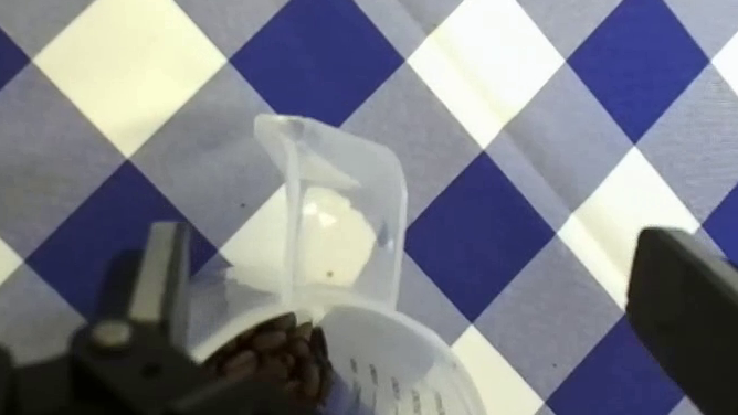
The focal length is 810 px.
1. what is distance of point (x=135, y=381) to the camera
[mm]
around 104 millimetres
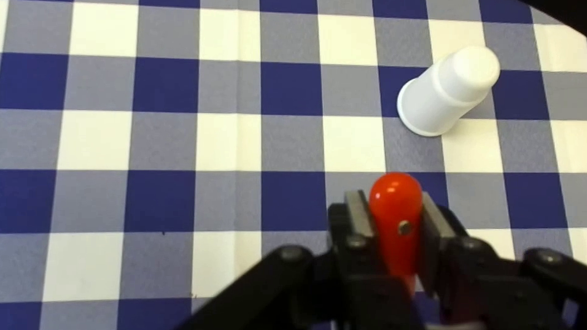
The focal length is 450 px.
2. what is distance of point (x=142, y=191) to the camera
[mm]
around 294 millimetres
